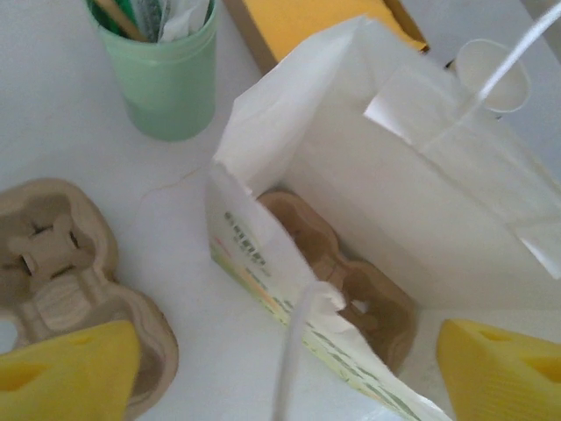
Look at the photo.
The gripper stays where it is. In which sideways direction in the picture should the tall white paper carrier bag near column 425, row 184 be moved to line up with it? left
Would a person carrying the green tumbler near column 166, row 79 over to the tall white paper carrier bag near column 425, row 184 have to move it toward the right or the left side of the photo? right
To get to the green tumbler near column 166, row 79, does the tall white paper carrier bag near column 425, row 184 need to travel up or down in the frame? up
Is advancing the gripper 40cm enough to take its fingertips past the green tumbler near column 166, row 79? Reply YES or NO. YES
